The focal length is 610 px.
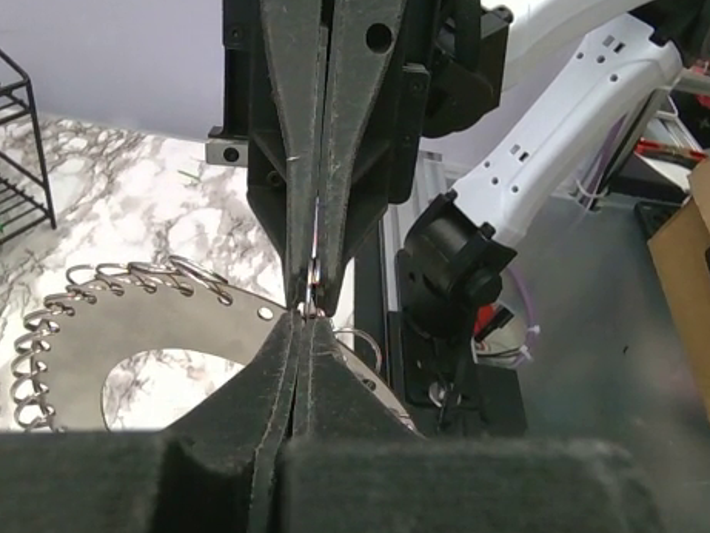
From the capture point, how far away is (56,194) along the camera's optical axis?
2.087ft

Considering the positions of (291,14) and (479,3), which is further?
(479,3)

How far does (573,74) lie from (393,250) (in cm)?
29.0

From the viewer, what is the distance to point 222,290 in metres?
0.16

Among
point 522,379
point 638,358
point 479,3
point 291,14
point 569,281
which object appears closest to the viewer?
point 291,14

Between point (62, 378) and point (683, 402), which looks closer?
point (62, 378)

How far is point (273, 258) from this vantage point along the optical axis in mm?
643

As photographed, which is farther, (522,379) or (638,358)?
(638,358)

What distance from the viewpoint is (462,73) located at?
304 mm

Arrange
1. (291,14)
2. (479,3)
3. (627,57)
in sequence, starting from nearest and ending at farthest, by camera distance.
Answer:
(291,14), (479,3), (627,57)

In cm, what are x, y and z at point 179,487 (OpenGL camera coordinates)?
(-1.2, -1.5, -4.1)

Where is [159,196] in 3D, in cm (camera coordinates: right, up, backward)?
(-22.1, 7.9, -67.1)

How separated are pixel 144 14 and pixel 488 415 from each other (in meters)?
0.58

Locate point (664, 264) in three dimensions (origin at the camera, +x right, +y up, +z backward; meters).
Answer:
(0.373, 0.003, -0.739)

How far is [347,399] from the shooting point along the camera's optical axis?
0.299 ft

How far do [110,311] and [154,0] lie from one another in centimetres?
60.9

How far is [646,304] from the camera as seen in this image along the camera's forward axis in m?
0.72

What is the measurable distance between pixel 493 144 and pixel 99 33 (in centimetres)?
51.8

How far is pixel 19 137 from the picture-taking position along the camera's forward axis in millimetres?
686

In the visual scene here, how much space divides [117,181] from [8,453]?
2.281 ft

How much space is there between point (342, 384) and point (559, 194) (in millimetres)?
810

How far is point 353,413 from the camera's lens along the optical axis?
0.09 m

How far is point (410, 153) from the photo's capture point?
0.22 metres
